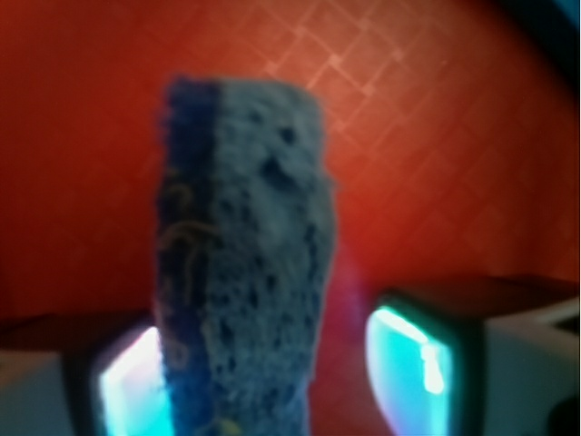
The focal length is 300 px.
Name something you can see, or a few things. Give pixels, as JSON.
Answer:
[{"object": "sponge", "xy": [244, 272]}]

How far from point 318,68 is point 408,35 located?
0.067ft

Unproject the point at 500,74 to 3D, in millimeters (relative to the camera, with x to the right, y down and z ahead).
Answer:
(49, -33, 61)

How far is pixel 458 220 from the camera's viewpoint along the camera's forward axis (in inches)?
2.62

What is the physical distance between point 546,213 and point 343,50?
6.1 cm

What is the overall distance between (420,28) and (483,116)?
0.023 meters

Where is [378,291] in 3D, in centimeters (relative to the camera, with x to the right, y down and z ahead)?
(2.4, 1.6, 6.9)

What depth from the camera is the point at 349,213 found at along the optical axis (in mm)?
66

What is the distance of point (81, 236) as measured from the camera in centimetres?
6.5

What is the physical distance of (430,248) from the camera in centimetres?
6.7

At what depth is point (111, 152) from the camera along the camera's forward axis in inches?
2.45

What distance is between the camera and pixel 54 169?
0.063 metres

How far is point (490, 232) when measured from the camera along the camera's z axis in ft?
0.220

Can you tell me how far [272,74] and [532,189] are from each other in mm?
65

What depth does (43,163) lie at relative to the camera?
0.062 m
